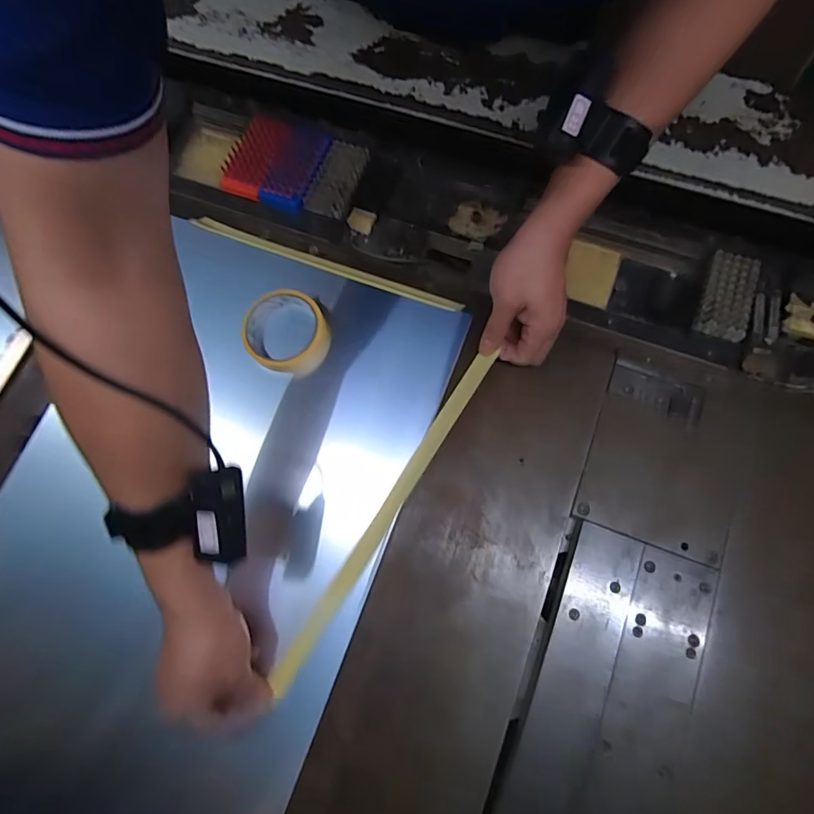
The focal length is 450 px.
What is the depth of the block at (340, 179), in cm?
55.7
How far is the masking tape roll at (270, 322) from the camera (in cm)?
51.0
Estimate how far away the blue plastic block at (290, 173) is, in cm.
56.2
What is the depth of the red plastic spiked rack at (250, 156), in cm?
56.1
